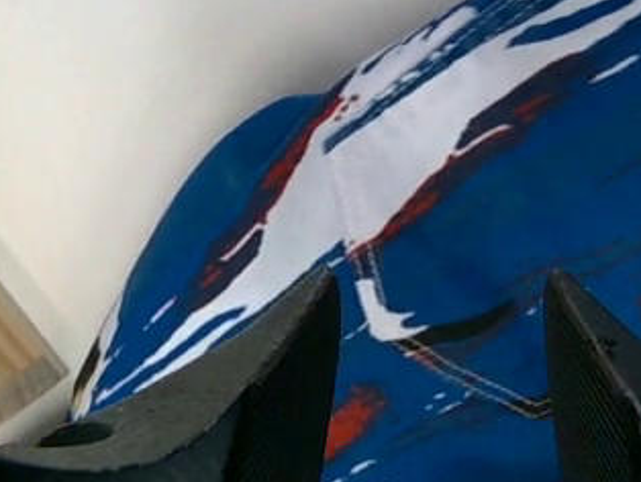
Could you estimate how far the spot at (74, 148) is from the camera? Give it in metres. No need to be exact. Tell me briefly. The camera sees the spot at (74, 148) at a depth of 0.40m.
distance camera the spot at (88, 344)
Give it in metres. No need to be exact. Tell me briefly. The distance from the camera to the spot at (88, 344) is 0.45m.
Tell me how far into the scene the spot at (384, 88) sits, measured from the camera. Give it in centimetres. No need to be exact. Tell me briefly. Seen from the camera, the spot at (384, 88) lies at a depth of 27cm.
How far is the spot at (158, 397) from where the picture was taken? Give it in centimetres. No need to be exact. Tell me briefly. In camera coordinates, the spot at (158, 397) has a depth of 9cm.
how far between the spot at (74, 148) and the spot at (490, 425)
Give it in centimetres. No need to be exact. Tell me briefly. The segment joining the spot at (74, 148) and the spot at (490, 425) has a length of 23cm.
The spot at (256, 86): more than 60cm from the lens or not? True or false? False
